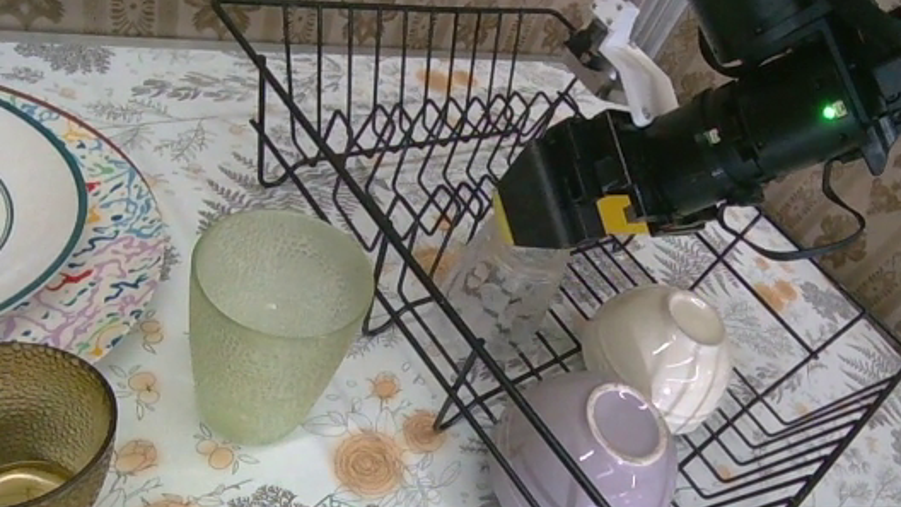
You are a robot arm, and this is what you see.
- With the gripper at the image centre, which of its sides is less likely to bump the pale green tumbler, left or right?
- right
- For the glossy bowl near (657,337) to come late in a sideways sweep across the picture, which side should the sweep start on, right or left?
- left
